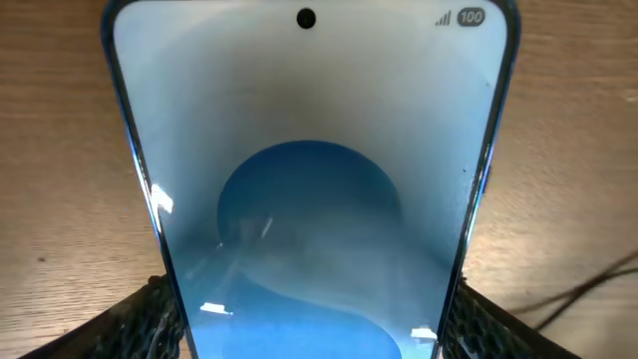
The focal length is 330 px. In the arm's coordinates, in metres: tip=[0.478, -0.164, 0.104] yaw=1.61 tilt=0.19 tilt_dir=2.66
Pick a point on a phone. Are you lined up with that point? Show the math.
Phone: at (310, 179)
Going straight down, the gripper lands at: (316, 295)
Gap right in the image ~ -0.003 m
Gap up in the image ~ 0.038 m
Image right, in the arm's axes = (cos(yaw), sin(yaw)) = (cos(1.61), sin(1.61)) = (-0.039, 0.999)
Image up, in the arm's axes = (-sin(yaw), cos(yaw)) = (-0.999, -0.039)
Move = gap right * image right + gap up * image up = -0.003 * (-0.039, 0.999) + 0.038 * (-0.999, -0.039) = (-0.038, -0.004) m
Target = tip + move = (0.478, -0.164) + (-0.038, -0.004) = (0.440, -0.168) m
Length of the move = sqrt((-0.038)**2 + (-0.004)**2) = 0.038 m
Lined up (within 0.02 m)? 0.038 >= 0.02, so no
